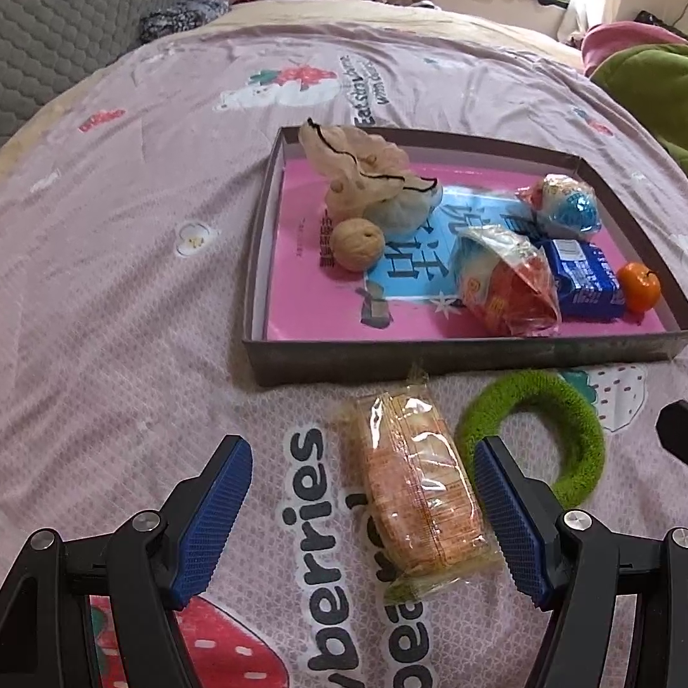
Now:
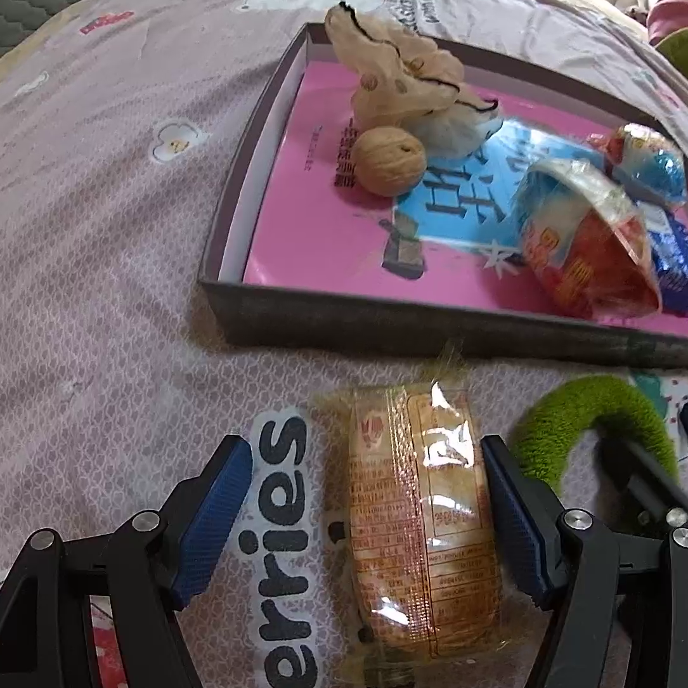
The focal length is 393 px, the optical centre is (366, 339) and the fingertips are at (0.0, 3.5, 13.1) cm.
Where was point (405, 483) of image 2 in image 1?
[400, 449]
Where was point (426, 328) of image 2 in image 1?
[396, 357]
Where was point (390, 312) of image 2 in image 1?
[370, 350]
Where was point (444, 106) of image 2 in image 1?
[394, 194]
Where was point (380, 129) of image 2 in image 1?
[348, 221]
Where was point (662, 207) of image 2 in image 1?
[576, 239]
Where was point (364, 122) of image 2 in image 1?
[336, 214]
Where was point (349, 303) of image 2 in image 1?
[342, 347]
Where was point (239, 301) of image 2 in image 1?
[266, 354]
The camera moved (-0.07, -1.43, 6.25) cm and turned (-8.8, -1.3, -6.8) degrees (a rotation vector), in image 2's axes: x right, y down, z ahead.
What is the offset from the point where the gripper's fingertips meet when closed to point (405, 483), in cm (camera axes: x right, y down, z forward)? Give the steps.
Same point in image 1: (400, 449)
Lens distortion: small
Corrected for the turn = (400, 449) rotated by (8.8, 1.3, 6.8) degrees = (398, 390)
Parallax in y = 390 - 483 = -93 px
Pixels from centre = 390 - 339 = 51 px
Depth = (focal length · move down - pixels from centre · move ahead) / parallax = (393 · (-1.43) - 51 · 6.25) / (-93) = (-561.99 - 318.75) / (-93) = -880.74 / (-93) = 9.5 cm
Right of the camera ≈ 1.0 cm
Down from the camera ≈ 3.7 cm
Offset = (right, down, depth) - fingertips = (1.0, 3.7, 9.5) - (0.0, 3.5, 13.1) = (1.0, 0.2, -3.6) cm
Between the fingers? maybe
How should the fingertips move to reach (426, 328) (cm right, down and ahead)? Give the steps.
Same point in image 1: (396, 357)
Lens distortion: small
Corrected for the turn = (396, 357) rotated by (8.8, 1.3, 6.8) degrees = (406, 301)
Parallax in y = 301 - 328 = -27 px
Pixels from centre = 301 - 339 = -38 px
Depth = (focal length · move down - pixels from centre · move ahead) / parallax = (393 · (-1.43) - (-38) · 6.25) / (-27) = (-561.99 - (-237.5)) / (-27) = -324.49 / (-27) = 12.0 cm
Right of the camera = (x - centre x) · depth / focal length = (426 - 366) · 12.0 / 393 = 1.8 cm
Down from the camera = (y - centre y) · depth / focal length = (328 - 339) · 12.0 / 393 = -0.3 cm
Offset = (right, down, depth) - fingertips = (1.8, -0.3, 12.0) - (0.0, 3.5, 13.1) = (1.8, -3.8, -1.1) cm
Between the fingers? no
